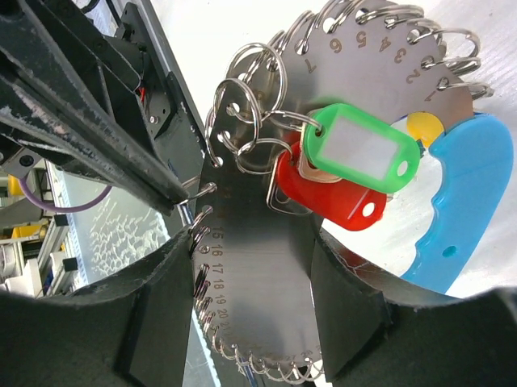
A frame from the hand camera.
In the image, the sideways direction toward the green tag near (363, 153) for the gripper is right.
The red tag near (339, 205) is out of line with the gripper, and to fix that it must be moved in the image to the left.
